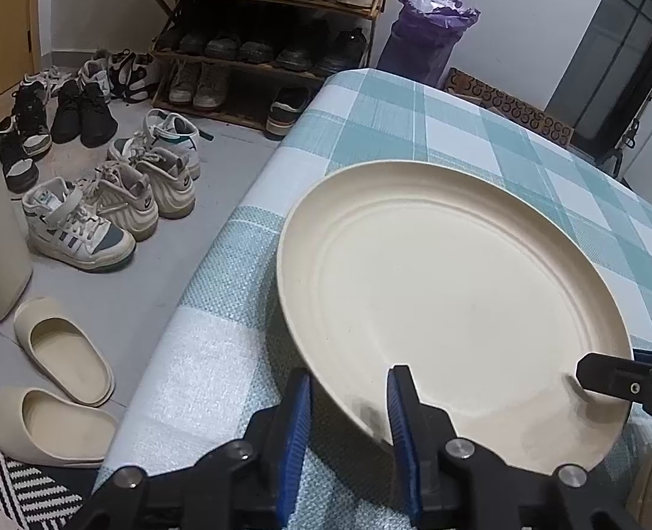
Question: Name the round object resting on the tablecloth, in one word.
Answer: Plate

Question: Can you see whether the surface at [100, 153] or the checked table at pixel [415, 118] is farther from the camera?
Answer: The surface at [100, 153]

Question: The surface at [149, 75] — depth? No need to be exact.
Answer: 106 centimeters

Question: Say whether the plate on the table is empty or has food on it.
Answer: The plate is empty.

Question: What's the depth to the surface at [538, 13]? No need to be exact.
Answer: 83 centimeters

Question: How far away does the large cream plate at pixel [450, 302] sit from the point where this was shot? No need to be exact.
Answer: 18 centimeters

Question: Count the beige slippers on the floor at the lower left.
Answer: Two slippers

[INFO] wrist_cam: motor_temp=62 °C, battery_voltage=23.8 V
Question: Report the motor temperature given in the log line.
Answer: The motor temperature is 62 °C.

